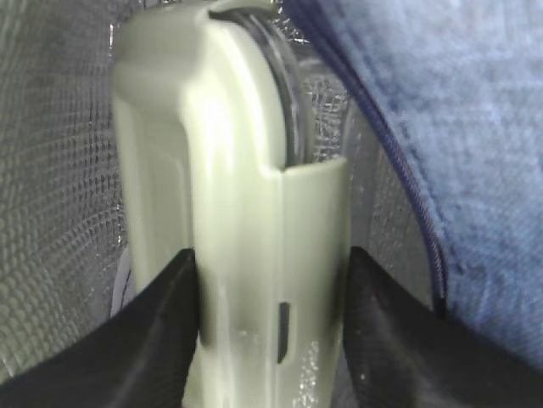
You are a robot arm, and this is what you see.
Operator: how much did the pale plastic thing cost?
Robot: Can't tell its price from the photo.
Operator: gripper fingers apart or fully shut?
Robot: They're apart, with a pale plastic object between them.
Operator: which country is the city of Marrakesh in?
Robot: Marrakesh is in Morocco.
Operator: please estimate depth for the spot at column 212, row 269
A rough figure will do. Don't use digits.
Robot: Ten centimetres.
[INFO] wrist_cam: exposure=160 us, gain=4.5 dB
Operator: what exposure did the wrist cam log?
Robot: The wrist cam logged an exposure of 160 us.
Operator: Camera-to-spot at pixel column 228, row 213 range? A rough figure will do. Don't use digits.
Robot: Nine centimetres.
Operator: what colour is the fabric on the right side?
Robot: Blue
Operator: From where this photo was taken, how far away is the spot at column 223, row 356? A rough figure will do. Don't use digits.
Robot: Eleven centimetres.
